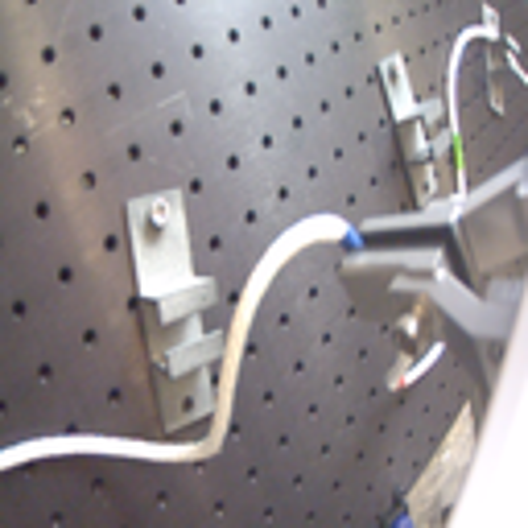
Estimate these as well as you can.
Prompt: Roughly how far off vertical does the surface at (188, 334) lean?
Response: 85°

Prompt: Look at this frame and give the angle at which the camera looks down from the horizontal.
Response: 57°

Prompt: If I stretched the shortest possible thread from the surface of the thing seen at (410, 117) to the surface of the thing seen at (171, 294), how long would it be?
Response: 6.4 inches

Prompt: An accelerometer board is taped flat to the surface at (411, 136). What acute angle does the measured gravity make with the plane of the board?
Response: 86°

